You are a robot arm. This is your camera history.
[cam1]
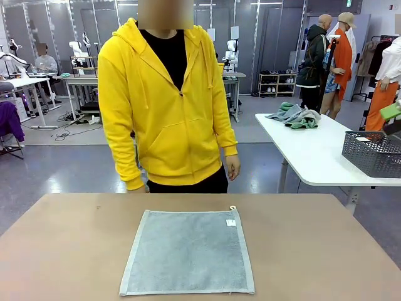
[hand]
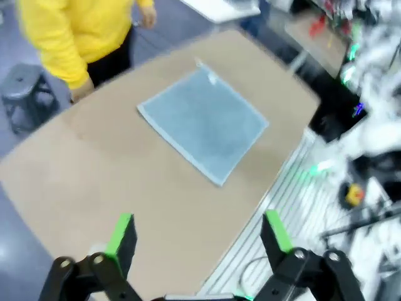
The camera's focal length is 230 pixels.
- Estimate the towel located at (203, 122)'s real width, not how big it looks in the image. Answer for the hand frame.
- 328 millimetres.
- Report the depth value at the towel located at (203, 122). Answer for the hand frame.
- 709 millimetres.
